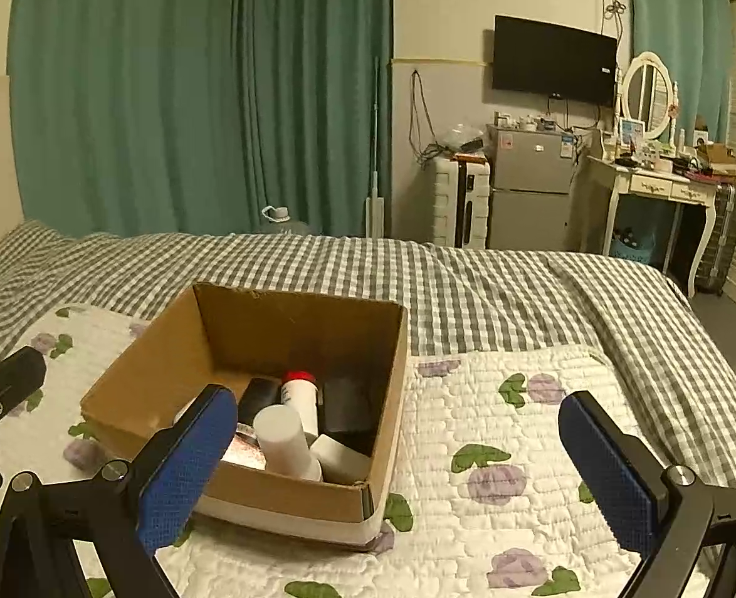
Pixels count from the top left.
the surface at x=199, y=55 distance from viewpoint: 1531 mm
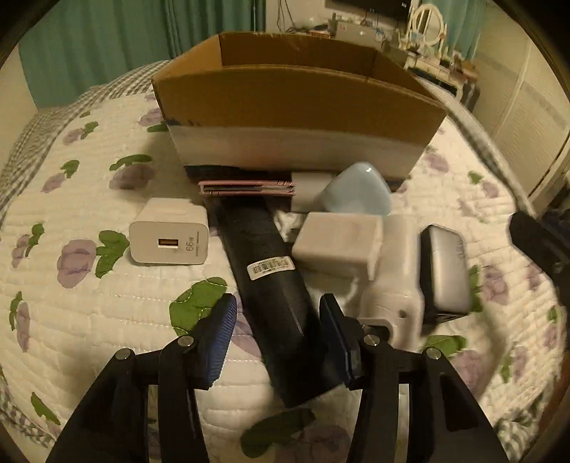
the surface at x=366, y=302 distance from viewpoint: 117 mm
